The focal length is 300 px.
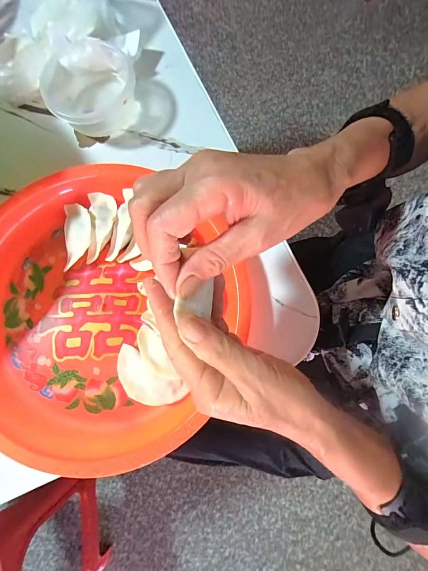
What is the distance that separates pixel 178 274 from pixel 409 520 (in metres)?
0.24

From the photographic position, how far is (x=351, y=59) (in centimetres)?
101.0

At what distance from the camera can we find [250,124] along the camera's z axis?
1.07 m

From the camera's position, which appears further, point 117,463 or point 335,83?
point 335,83

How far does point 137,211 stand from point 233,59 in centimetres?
119.0

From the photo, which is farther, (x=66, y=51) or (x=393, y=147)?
(x=66, y=51)

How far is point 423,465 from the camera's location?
0.23 meters

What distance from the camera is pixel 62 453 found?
0.27m

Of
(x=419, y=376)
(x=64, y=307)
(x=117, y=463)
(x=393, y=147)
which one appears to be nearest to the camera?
(x=419, y=376)

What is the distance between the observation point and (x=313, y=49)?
3.371 ft

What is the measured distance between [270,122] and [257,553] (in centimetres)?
133.5

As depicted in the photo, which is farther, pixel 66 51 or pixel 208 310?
pixel 66 51

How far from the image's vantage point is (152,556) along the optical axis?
0.83 metres

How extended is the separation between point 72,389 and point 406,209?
0.35 meters

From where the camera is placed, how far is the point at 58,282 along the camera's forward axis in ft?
1.07

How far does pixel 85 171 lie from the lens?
327 millimetres

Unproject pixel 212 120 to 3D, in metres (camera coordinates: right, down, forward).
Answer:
(-0.001, -0.197, 0.362)

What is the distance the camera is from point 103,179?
1.086 feet

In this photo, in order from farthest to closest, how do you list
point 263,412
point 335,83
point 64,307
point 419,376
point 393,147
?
point 335,83 > point 64,307 > point 393,147 > point 419,376 > point 263,412

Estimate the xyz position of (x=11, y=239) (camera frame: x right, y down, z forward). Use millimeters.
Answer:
(-222, -50, 330)

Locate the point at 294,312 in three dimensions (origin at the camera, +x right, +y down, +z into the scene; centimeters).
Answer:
(8.4, 2.8, 31.6)

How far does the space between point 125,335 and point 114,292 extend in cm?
4.8

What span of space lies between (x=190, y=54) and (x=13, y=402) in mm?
1235
